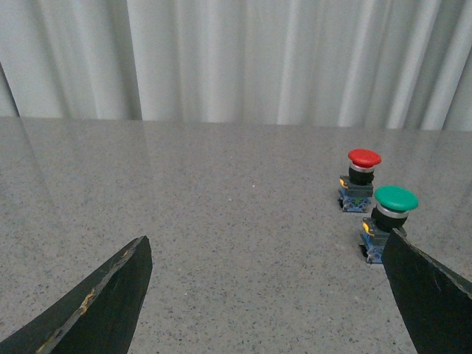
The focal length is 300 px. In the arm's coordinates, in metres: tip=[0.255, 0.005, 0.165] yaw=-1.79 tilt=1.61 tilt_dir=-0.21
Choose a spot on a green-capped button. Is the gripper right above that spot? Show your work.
Green-capped button: at (395, 198)
Where the gripper would land: below the image
Error right in the image ≈ 0.139 m
Error up in the image ≈ 0.151 m
Image right, in the arm's axes = (cos(yaw), sin(yaw)) = (cos(-1.79), sin(-1.79)) = (-0.217, -0.976)
Image up, in the arm's axes = (-sin(yaw), cos(yaw)) = (0.976, -0.217)
Move = error right · image right + error up · image up = 0.139 · (-0.217, -0.976) + 0.151 · (0.976, -0.217) = (0.117, -0.168) m
New position = tip + move = (0.255, 0.005) + (0.117, -0.168) = (0.372, -0.163) m
Length of the move = √(0.117² + (-0.168)²) = 0.205 m
Lined up (within 0.02 m)? 0.205 ≥ 0.02, so no
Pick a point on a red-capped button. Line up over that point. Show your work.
Red-capped button: at (363, 158)
Where the gripper would land: below the image
Error right in the image ≈ 0.142 m
Error up in the image ≈ 0.240 m
Image right, in the arm's axes = (cos(yaw), sin(yaw)) = (cos(-1.79), sin(-1.79)) = (-0.217, -0.976)
Image up, in the arm's axes = (-sin(yaw), cos(yaw)) = (0.976, -0.217)
Move = error right · image right + error up · image up = 0.142 · (-0.217, -0.976) + 0.240 · (0.976, -0.217) = (0.203, -0.191) m
New position = tip + move = (0.255, 0.005) + (0.203, -0.191) = (0.458, -0.186) m
Length of the move = √(0.203² + (-0.191)²) = 0.279 m
Lined up before the move (within 0.02 m)? 0.279 ≥ 0.02, so no
